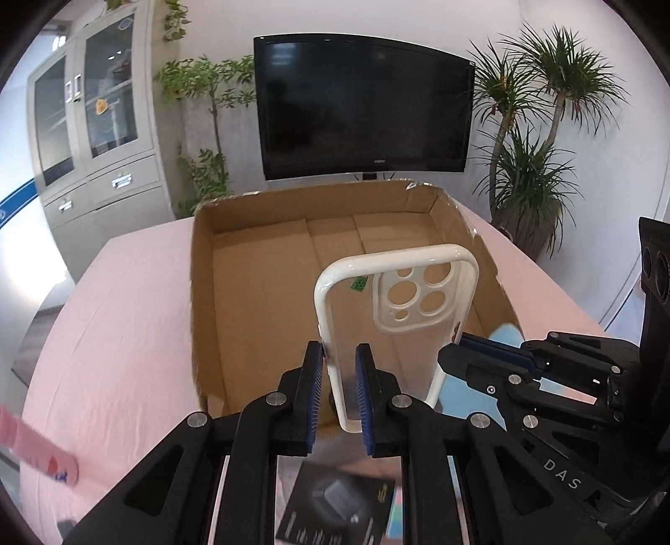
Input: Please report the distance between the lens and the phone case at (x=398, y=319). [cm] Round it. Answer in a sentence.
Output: The camera depth at the phone case at (x=398, y=319) is 14 cm.
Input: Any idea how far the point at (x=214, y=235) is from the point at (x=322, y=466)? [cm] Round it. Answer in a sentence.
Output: The distance of the point at (x=214, y=235) from the point at (x=322, y=466) is about 38 cm.
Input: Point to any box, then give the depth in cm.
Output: (x=260, y=294), 36 cm
